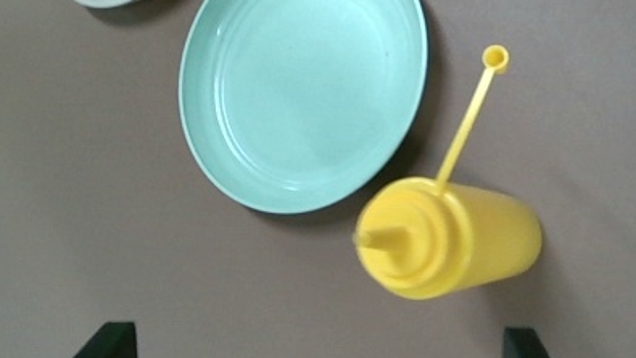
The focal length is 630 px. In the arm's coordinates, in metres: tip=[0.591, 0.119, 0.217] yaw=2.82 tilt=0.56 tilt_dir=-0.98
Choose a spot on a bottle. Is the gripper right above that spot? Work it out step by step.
Bottle: at (451, 236)
Where the gripper would land: (514, 286)
Gap right in the image ≈ 0.010 m, after correcting for the viewing angle (in raw pixels, the point is left of the landing spot)
Gap up in the image ≈ 0.028 m
Image right, in the arm's axes = (cos(yaw), sin(yaw)) = (cos(2.82), sin(2.82)) = (-0.949, 0.316)
Image up, in the arm's axes = (-sin(yaw), cos(yaw)) = (-0.316, -0.949)
Move = gap right · image right + gap up · image up = 0.010 · (-0.949, 0.316) + 0.028 · (-0.316, -0.949) = (-0.018, -0.023) m
Goal = tip + move = (0.591, 0.119) + (-0.018, -0.023) = (0.573, 0.096) m
Length of the move = √((-0.018)² + (-0.023)²) = 0.029 m
Lined up (within 0.02 m)? 0.029 ≥ 0.02, so no
